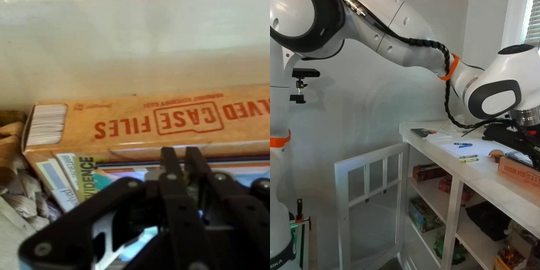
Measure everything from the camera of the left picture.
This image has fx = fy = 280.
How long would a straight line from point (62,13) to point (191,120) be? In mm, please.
115 millimeters or so.
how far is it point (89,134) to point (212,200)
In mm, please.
It's about 113 millimeters.
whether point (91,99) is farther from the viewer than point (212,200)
Yep
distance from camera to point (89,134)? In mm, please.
I'd say 206 millimeters.
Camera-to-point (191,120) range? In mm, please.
It's about 206 millimeters away.
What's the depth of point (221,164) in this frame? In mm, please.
About 208 millimeters.
